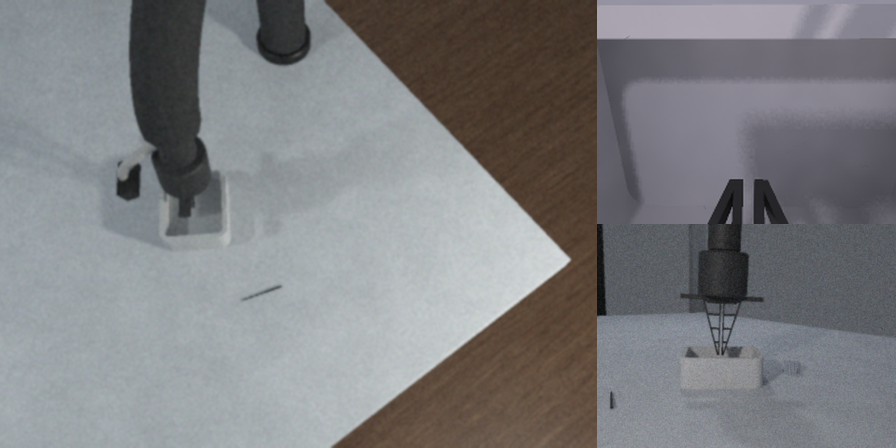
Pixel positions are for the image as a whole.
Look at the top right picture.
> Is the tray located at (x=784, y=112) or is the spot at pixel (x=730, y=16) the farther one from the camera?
the tray located at (x=784, y=112)
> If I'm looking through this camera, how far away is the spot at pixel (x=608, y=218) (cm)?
around 12.7 centimeters
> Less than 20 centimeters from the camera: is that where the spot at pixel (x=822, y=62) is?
yes
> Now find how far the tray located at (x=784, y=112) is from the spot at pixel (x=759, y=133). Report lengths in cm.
around 1.2 centimeters
